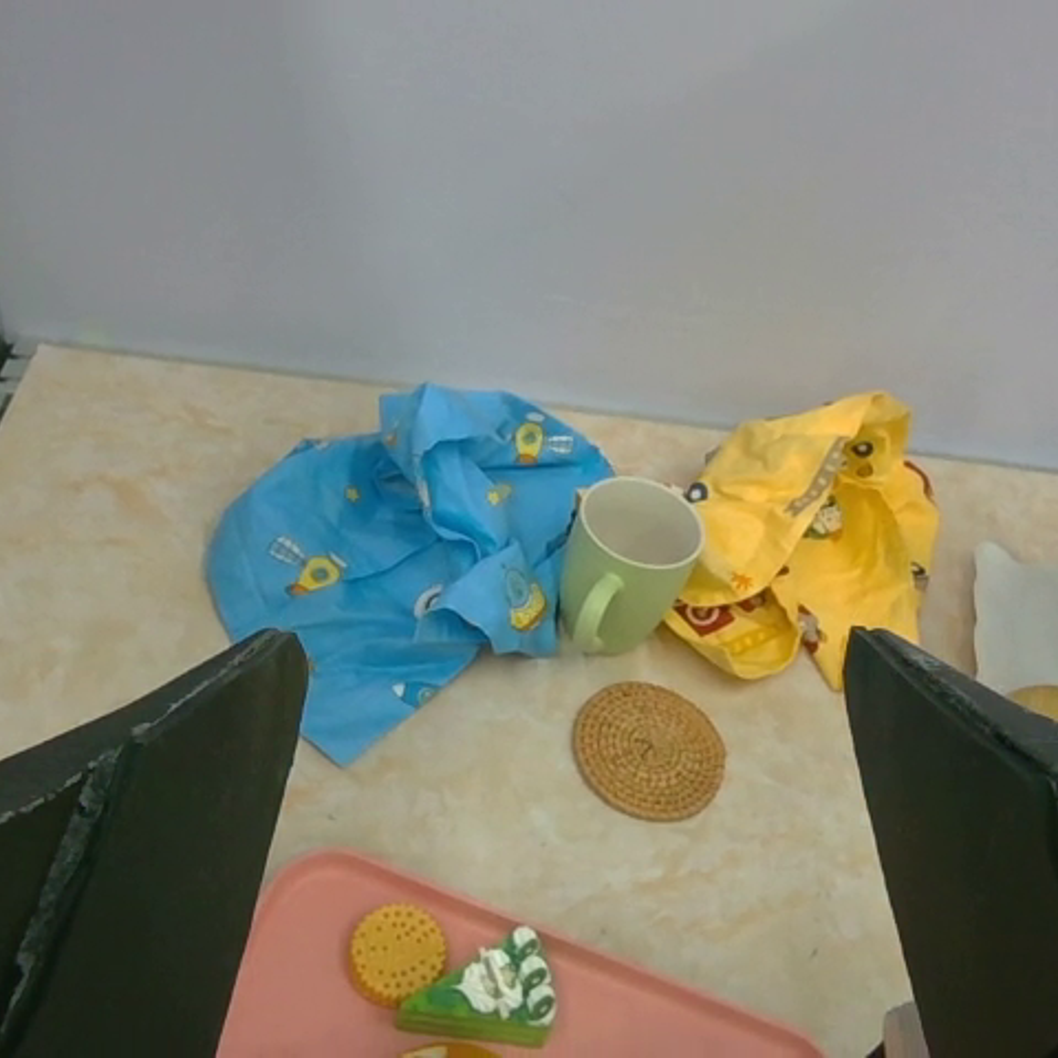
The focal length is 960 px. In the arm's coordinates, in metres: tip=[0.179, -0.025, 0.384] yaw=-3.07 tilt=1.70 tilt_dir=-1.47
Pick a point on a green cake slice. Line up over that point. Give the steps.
Green cake slice: pixel (488, 1001)
Where the gripper would land: below the image
Offset right in the image ≈ 0.041 m
Offset up in the image ≈ 0.077 m
Image right, in the arm's axes = (cos(yaw), sin(yaw)) = (cos(-3.07), sin(-3.07)) = (-0.997, -0.072)
Image up, in the arm's axes = (-sin(yaw), cos(yaw)) = (0.072, -0.997)
Move = offset right × image right + offset up × image up = 0.041 × (-0.997, -0.072) + 0.077 × (0.072, -0.997) = (-0.035, -0.080) m
Target = tip + move = (0.179, -0.025) + (-0.035, -0.080) = (0.144, -0.105) m
Distance to move = √((-0.035)² + (-0.080)²) = 0.087 m
Lined up before moving (within 0.02 m)? 0.087 ≥ 0.02, so no
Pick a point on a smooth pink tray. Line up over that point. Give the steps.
Smooth pink tray: pixel (629, 1012)
Where the gripper would land: below the image
Offset right in the image ≈ 0.119 m
Offset up in the image ≈ 0.093 m
Image right, in the arm's axes = (cos(yaw), sin(yaw)) = (cos(-3.07), sin(-3.07)) = (-0.997, -0.072)
Image up, in the arm's axes = (-sin(yaw), cos(yaw)) = (0.072, -0.997)
Move = offset right × image right + offset up × image up = 0.119 × (-0.997, -0.072) + 0.093 × (0.072, -0.997) = (-0.112, -0.101) m
Target = tip + move = (0.179, -0.025) + (-0.112, -0.101) = (0.067, -0.126) m
Distance to move = √((-0.112)² + (-0.101)²) = 0.151 m
Lined up before moving (within 0.02 m)? 0.151 ≥ 0.02, so no
